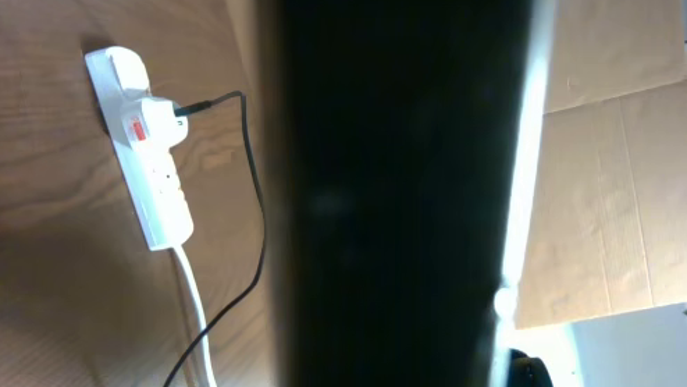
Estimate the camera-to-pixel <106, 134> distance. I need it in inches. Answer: 17.6 inches
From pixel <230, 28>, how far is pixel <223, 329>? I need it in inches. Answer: 20.8 inches
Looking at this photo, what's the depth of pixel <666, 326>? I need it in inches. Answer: 127.2 inches
